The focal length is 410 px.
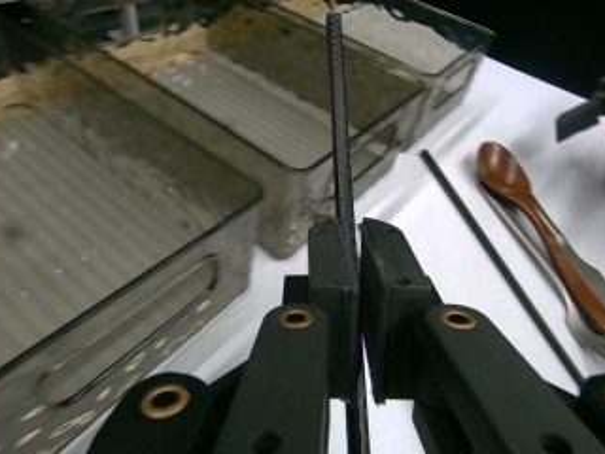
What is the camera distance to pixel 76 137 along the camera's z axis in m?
0.307

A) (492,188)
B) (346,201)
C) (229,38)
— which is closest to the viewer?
(346,201)

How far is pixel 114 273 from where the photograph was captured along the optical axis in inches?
9.61

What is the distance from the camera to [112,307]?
5.89 inches

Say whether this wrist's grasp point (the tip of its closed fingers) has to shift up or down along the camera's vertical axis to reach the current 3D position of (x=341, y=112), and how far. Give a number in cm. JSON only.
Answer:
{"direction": "up", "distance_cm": 4.5}

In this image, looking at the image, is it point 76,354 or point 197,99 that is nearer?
point 76,354

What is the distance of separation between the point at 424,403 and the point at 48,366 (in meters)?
0.128

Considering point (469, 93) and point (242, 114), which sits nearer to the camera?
point (242, 114)

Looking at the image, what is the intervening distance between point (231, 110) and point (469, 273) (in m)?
0.244

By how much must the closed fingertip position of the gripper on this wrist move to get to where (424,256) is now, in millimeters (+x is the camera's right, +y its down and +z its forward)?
(74, 13, 177)

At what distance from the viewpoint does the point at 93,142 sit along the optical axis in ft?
0.963

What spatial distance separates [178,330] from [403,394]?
153 mm

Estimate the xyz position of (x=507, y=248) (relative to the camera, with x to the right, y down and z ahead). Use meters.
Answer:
(0.156, 0.016, 0.307)

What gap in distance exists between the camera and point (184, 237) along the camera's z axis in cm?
26.8

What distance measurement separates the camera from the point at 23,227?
0.256 meters

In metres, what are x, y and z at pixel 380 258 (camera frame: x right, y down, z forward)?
(0.017, 0.007, 0.086)

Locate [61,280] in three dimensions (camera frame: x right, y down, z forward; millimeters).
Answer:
(-137, 31, 236)

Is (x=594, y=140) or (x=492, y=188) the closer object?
(x=492, y=188)

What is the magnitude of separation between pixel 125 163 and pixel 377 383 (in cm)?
24.8

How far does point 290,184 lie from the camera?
0.219m

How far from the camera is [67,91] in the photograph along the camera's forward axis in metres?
0.277

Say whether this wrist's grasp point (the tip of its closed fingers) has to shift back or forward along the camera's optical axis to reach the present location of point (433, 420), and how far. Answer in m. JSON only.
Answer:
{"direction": "back", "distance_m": 0.044}

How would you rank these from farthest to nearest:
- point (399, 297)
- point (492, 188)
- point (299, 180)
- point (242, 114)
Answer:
1. point (242, 114)
2. point (492, 188)
3. point (299, 180)
4. point (399, 297)

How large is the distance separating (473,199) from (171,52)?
32.3cm

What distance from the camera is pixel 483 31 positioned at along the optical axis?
1.325 ft

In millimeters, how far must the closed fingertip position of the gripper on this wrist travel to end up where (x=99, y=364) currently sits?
119

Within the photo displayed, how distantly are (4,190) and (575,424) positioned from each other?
324 mm
